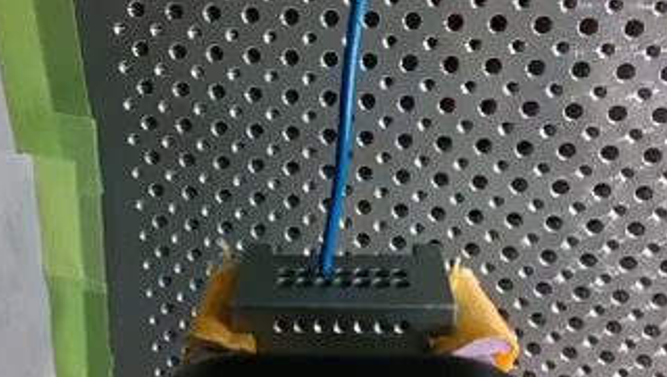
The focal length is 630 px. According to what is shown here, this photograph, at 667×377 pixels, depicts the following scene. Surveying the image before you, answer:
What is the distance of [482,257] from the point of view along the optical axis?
0.344 metres

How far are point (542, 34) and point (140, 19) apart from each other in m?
0.200

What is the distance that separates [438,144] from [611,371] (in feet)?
0.546

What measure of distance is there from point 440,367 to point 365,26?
0.249 m

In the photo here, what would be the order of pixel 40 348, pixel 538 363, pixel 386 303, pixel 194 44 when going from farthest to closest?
1. pixel 40 348
2. pixel 538 363
3. pixel 194 44
4. pixel 386 303

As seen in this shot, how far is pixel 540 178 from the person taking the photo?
0.321m

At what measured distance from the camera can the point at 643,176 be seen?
313 millimetres

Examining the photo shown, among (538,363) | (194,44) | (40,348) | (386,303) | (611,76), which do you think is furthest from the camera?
(40,348)

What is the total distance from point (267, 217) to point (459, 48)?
13.9cm

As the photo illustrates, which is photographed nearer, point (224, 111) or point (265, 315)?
point (265, 315)

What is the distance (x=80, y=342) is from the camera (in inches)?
16.28

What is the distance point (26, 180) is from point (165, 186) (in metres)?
0.088

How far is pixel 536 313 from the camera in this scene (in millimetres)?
355

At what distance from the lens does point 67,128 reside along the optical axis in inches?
13.99

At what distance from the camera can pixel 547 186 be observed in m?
0.323

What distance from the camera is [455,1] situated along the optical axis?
297 millimetres

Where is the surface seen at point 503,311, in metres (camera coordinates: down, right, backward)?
(0.071, 0.098, -0.361)

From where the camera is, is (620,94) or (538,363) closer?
(620,94)

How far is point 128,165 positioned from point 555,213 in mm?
236

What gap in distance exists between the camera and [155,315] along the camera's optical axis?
1.296 ft

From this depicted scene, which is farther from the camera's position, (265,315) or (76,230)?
(76,230)

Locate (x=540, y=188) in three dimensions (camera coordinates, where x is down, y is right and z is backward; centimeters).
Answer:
(0.0, 10.7, -32.4)

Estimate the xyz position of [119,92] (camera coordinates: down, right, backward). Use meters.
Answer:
(-0.052, -0.116, -0.342)
